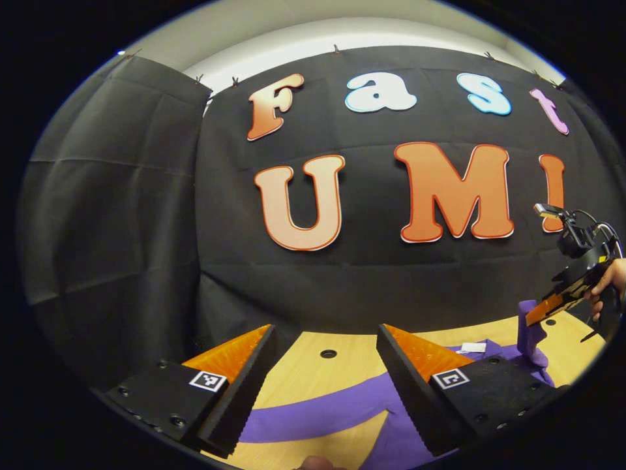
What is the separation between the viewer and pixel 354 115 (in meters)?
0.622

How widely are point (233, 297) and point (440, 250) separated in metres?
0.883

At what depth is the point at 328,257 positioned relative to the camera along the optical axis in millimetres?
721

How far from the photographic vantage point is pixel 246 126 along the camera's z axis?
80.5 centimetres

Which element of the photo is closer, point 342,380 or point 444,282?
point 342,380

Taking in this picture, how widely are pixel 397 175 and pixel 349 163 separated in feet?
0.535

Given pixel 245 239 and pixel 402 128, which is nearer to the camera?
pixel 402 128

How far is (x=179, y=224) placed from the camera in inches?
30.72

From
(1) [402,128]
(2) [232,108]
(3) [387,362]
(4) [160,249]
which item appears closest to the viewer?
(3) [387,362]

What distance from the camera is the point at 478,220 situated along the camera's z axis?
503mm

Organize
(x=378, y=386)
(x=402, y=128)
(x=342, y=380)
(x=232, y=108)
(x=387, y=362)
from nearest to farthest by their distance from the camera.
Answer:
(x=387, y=362)
(x=378, y=386)
(x=342, y=380)
(x=402, y=128)
(x=232, y=108)

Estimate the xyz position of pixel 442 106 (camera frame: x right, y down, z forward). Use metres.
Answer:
(0.442, -0.522, 0.490)

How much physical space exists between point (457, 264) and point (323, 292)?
499mm

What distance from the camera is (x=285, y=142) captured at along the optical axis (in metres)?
0.732

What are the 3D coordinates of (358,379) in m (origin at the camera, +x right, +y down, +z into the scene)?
(0.122, 0.471, 0.452)

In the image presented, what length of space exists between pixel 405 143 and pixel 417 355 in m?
0.666

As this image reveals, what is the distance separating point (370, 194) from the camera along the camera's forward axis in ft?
2.062

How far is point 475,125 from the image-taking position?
45.5cm

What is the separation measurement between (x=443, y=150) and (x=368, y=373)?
0.815 metres

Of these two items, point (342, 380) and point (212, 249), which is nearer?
point (342, 380)

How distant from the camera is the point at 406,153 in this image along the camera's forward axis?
1.836 feet

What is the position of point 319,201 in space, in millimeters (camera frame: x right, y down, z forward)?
(20, -128, 691)

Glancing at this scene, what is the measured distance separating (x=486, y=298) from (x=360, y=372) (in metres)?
0.552
